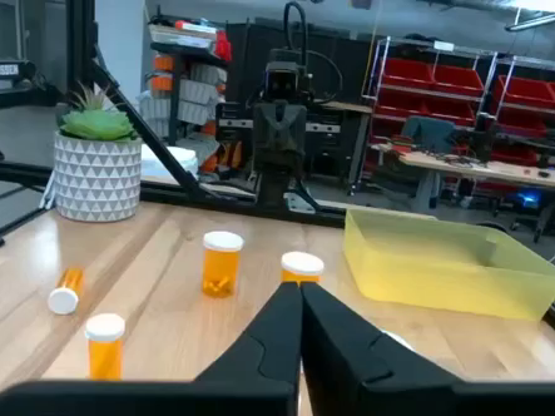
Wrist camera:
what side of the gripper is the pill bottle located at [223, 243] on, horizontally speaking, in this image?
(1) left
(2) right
(1)
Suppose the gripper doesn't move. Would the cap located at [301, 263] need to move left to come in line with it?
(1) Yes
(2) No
(1)
